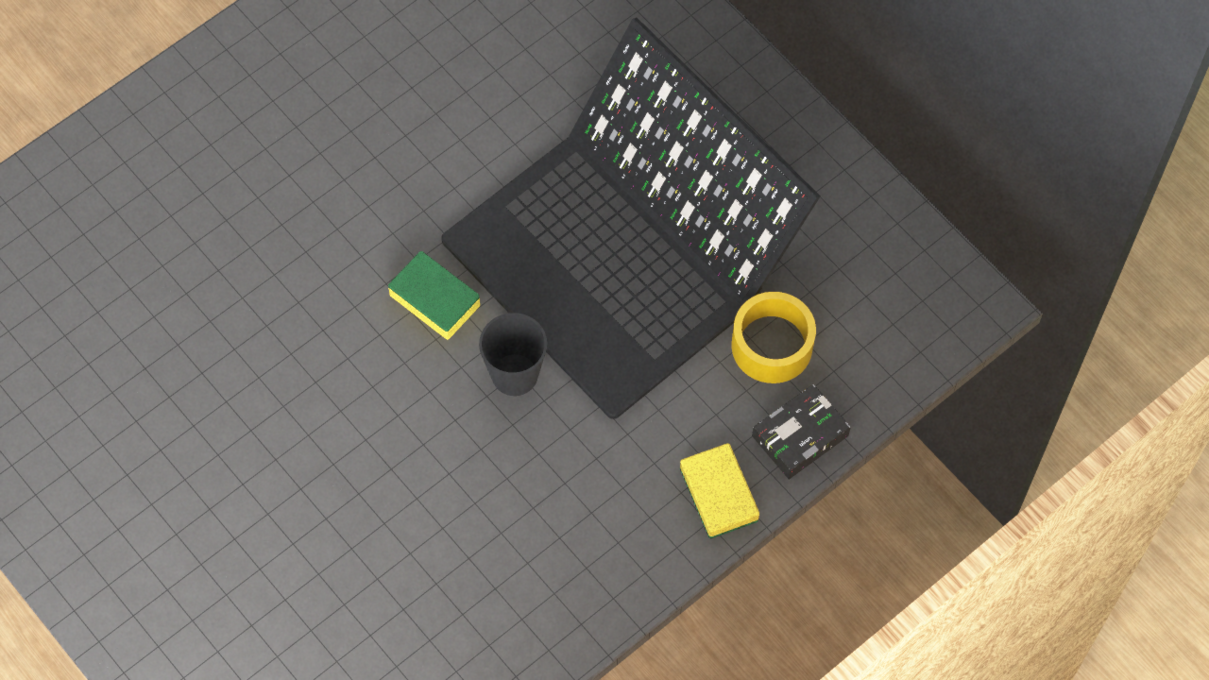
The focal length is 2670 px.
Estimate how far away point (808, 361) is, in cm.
307.4
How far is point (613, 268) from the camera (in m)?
3.114
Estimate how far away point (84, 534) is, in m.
2.987
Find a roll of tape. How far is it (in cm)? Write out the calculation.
Location: (781, 310)
Edges: (764, 382), (782, 293)
Size in pixels = √((782 - 764)² + (382 - 293)²) = 91 px
Real size ≈ 10.5 cm
Depth = focal length × real size / size in pixels = 2670 × 10.5 / 91 = 308.1 cm
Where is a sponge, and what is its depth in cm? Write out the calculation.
Location: (434, 295)
Edges: (402, 270), (466, 319)
Size in pixels = √((466 - 402)² + (319 - 270)²) = 81 px
Real size ≈ 9.7 cm
Depth = focal length × real size / size in pixels = 2670 × 9.7 / 81 = 319.7 cm
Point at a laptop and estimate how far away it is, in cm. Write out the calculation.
Location: (637, 227)
Edges: (537, 321), (736, 115)
Size in pixels = √((736 - 537)² + (321 - 115)²) = 286 px
Real size ≈ 33.2 cm
Depth = focal length × real size / size in pixels = 2670 × 33.2 / 286 = 309.9 cm
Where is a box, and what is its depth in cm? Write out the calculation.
Location: (801, 431)
Edges: (769, 454), (833, 408)
Size in pixels = √((833 - 769)² + (454 - 408)²) = 79 px
Real size ≈ 9.2 cm
Depth = focal length × real size / size in pixels = 2670 × 9.2 / 79 = 310.9 cm
